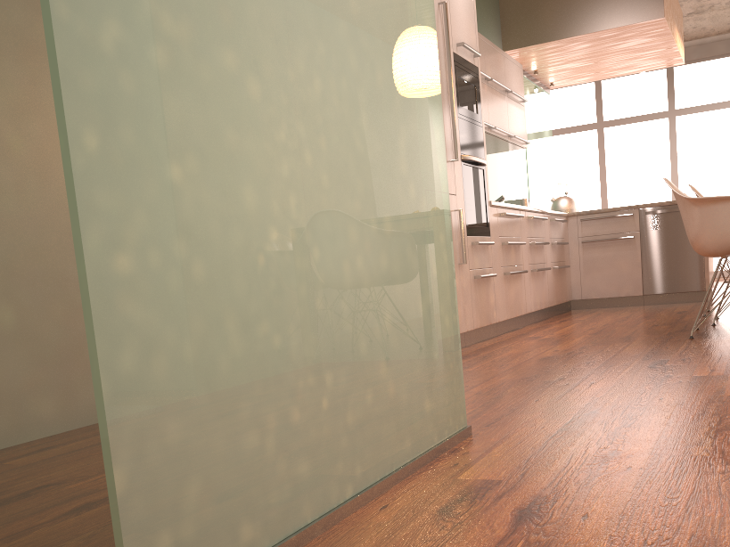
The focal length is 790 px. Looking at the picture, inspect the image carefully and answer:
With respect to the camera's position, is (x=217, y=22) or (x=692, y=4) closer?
(x=217, y=22)

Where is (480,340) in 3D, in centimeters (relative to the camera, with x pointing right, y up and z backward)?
(74, -43, -498)

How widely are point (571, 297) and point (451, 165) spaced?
314 centimetres

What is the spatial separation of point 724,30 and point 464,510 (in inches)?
453

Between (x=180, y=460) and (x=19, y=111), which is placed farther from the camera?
(x=19, y=111)

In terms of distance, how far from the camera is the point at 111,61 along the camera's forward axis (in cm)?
107

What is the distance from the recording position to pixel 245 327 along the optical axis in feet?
4.18

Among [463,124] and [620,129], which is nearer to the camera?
[463,124]

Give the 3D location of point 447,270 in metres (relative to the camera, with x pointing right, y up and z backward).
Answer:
(0.22, 0.01, -2.11)

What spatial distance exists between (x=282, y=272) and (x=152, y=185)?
33 cm

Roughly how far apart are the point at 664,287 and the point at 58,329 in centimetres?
556

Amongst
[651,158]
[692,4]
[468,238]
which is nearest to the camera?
[468,238]

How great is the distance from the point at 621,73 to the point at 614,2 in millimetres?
2036

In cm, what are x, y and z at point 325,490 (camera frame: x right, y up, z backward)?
(-7, -41, -145)

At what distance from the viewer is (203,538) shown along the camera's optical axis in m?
1.13

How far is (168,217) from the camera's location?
1137 millimetres

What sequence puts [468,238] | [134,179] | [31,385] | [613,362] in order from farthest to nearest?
1. [468,238]
2. [613,362]
3. [31,385]
4. [134,179]

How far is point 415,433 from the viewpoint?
6.03 ft

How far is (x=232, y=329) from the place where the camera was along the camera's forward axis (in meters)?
1.24

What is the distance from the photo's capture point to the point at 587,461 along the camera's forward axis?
5.74 ft

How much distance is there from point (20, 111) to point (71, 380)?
969 mm

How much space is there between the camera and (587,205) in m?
12.3

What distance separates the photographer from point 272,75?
1421mm
